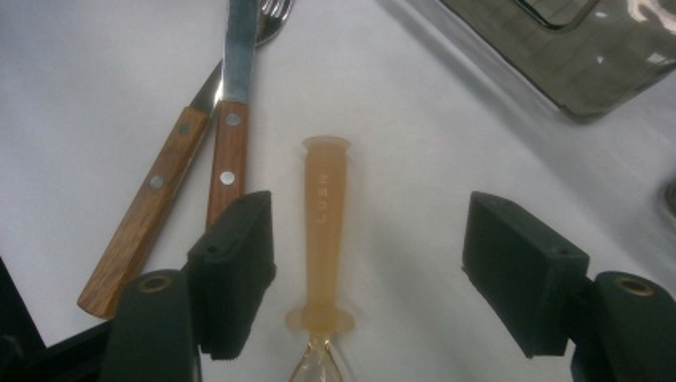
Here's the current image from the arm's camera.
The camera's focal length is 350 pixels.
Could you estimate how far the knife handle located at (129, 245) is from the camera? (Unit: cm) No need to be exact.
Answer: about 15 centimetres
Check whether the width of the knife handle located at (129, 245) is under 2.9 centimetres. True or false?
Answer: true
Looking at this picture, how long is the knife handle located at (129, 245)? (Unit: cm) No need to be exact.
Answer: about 10 centimetres
